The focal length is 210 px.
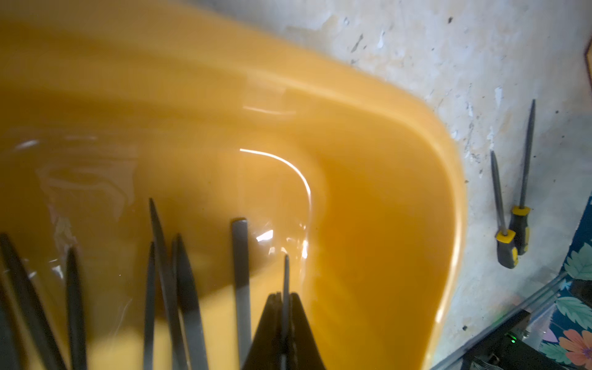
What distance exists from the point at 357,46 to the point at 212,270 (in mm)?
132

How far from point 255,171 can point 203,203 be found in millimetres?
27

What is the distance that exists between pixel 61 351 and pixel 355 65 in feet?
0.580

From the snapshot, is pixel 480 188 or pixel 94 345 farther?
pixel 480 188

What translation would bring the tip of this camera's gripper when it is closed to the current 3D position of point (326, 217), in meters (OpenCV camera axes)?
(0.020, -0.034, 0.018)

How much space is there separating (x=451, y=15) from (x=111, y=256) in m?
0.225

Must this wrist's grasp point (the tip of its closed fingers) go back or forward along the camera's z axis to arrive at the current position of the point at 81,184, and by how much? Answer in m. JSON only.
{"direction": "back", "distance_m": 0.022}

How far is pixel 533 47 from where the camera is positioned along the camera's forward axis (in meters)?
0.184

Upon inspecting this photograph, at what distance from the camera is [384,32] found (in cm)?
11.5

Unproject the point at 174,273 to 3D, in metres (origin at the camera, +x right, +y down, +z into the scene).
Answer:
(-0.051, 0.037, 0.092)

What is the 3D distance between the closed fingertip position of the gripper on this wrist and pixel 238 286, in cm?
3.0

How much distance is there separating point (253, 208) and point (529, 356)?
1.589ft

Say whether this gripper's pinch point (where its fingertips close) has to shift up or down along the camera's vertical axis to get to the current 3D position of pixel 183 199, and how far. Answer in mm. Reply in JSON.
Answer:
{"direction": "up", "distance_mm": 45}

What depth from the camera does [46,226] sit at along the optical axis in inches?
2.83

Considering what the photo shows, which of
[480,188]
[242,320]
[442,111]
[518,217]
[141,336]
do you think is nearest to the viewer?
[141,336]

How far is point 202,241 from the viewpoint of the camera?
9.6cm

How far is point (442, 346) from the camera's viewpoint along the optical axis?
0.249 m

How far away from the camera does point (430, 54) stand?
134 millimetres

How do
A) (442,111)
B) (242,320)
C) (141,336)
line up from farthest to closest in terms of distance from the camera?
1. (442,111)
2. (242,320)
3. (141,336)

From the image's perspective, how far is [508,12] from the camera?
158 millimetres

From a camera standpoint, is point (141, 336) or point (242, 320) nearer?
point (141, 336)

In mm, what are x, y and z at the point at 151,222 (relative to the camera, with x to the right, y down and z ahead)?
(-56, 14, 85)

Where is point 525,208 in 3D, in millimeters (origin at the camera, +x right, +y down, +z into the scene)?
(280, 26, 244)

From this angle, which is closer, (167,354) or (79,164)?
(79,164)

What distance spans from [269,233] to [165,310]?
5.6cm

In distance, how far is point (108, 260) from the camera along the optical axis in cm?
8.2

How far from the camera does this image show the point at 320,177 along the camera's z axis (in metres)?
0.108
